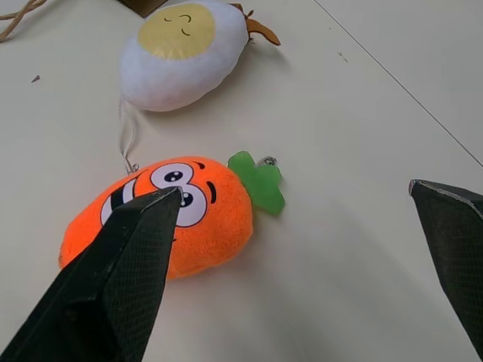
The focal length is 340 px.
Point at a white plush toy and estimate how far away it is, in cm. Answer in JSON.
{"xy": [188, 45], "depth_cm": 20.5}
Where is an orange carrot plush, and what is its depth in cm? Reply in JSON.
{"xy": [214, 218], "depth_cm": 15.9}
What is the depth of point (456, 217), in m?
0.079
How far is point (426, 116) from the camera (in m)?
0.266
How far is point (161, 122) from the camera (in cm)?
23.2
